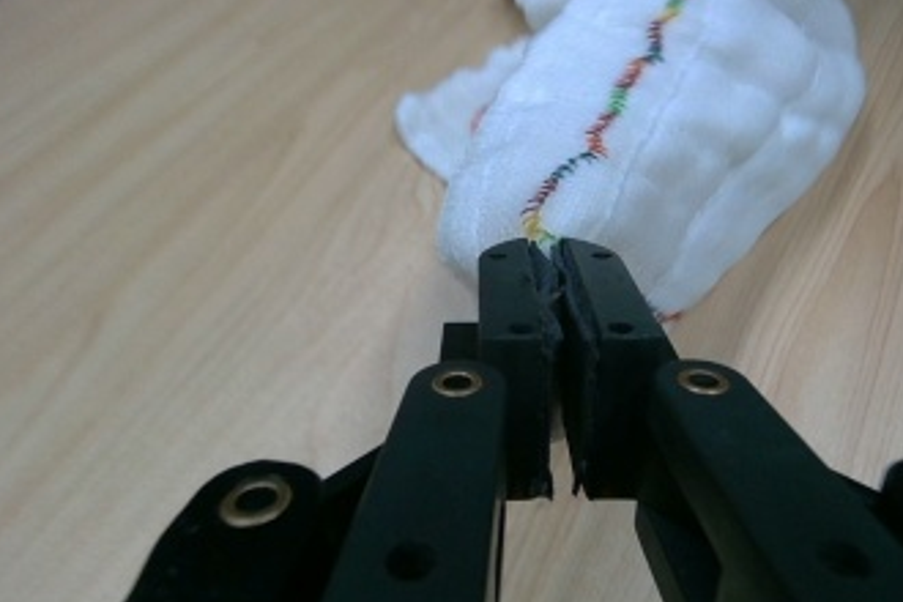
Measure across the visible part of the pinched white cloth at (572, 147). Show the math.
True size ≈ 16.1 cm
Endpoints: (411, 147), (835, 147)
Apparent size = 835 − 411 = 424 px
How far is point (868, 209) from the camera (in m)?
0.220
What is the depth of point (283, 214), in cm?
23.5
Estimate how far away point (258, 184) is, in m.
0.246
